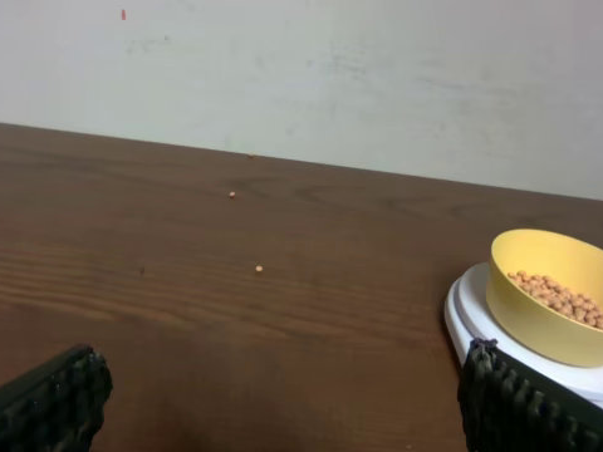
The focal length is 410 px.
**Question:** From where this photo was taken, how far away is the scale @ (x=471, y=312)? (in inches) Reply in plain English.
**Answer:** It's 12.8 in away.

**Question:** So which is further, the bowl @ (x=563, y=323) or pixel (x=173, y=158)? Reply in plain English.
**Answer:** Pixel (x=173, y=158) is more distant.

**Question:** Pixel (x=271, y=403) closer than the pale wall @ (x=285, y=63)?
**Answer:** Yes

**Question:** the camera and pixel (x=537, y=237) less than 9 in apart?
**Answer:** No

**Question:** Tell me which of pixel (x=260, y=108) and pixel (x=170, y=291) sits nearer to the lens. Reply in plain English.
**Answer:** Looks like pixel (x=170, y=291).

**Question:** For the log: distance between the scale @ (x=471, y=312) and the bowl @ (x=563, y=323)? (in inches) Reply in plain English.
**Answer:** My estimate is 2.8 in.

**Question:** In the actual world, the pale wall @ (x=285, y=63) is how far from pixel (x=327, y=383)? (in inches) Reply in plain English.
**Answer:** Best guess: 16.6 in.

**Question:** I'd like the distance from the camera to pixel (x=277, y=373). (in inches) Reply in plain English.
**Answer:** Its depth is about 11.4 in.

